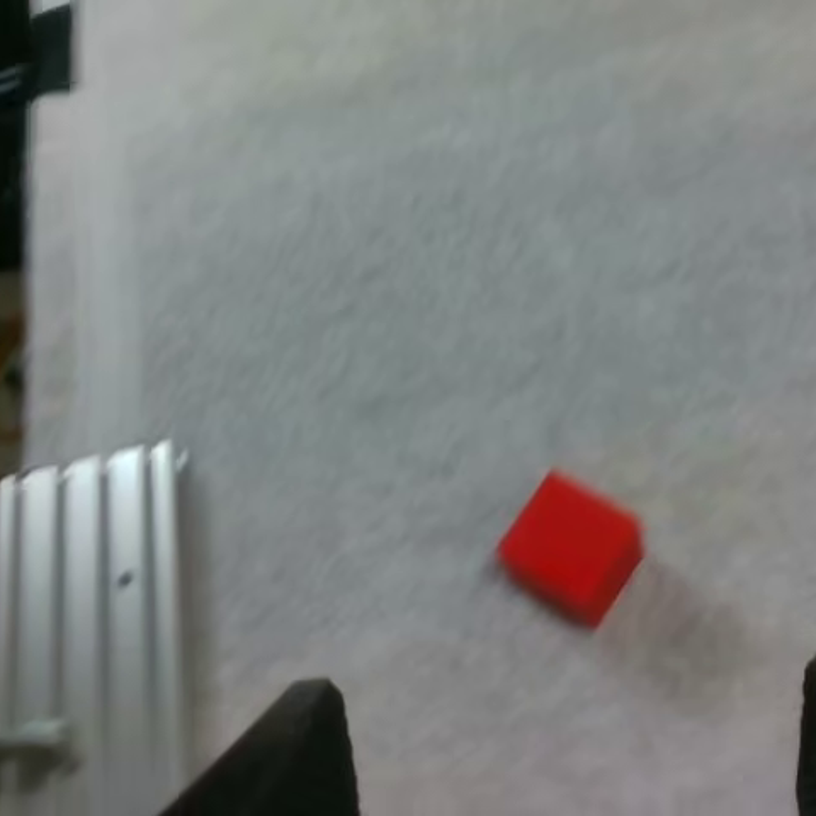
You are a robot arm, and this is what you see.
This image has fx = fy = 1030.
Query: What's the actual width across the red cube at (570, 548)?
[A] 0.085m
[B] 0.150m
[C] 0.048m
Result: C
